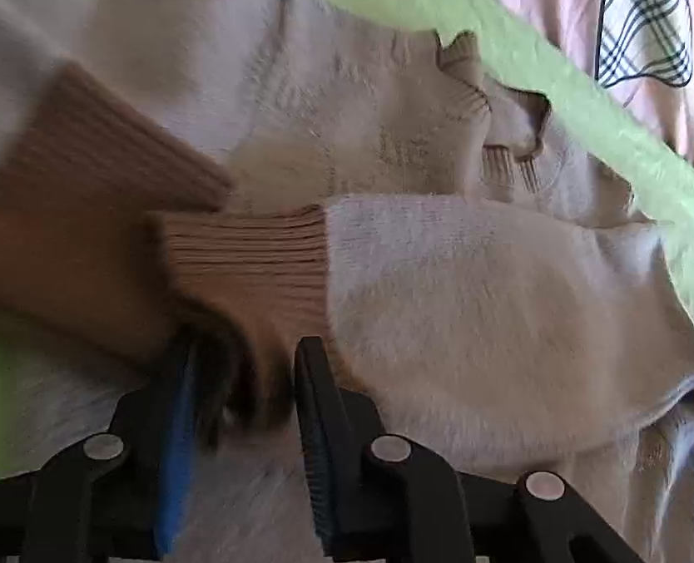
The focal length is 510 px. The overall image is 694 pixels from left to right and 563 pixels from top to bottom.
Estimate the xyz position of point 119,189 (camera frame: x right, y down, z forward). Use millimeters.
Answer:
(-61, -25, 127)

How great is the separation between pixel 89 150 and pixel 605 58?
53.7 centimetres

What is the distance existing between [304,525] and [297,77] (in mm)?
179

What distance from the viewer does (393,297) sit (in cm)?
18.5

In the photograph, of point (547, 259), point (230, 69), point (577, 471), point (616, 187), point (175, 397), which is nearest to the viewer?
point (175, 397)

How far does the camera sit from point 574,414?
0.220 meters

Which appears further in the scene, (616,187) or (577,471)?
(616,187)

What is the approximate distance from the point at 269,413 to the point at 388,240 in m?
0.090

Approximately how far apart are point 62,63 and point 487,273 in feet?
0.608

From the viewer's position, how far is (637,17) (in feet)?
1.441

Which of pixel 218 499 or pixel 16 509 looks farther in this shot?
pixel 218 499

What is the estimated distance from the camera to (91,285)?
113mm

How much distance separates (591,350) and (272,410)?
0.208 m

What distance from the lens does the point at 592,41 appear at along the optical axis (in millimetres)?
453

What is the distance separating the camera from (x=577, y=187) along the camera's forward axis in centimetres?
36.7

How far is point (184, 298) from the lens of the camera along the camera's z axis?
0.120 meters

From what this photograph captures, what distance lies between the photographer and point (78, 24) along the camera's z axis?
15.8 cm

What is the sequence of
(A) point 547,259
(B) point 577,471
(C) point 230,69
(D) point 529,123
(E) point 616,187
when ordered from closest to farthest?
(C) point 230,69 < (B) point 577,471 < (A) point 547,259 < (D) point 529,123 < (E) point 616,187

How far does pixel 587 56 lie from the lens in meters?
0.470

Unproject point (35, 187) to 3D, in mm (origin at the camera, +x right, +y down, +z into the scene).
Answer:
(-81, -23, 114)

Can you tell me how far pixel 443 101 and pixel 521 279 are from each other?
104 millimetres

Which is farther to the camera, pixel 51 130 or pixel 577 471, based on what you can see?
pixel 577 471

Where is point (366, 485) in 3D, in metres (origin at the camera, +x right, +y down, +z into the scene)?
(0.004, 0.034, 0.080)
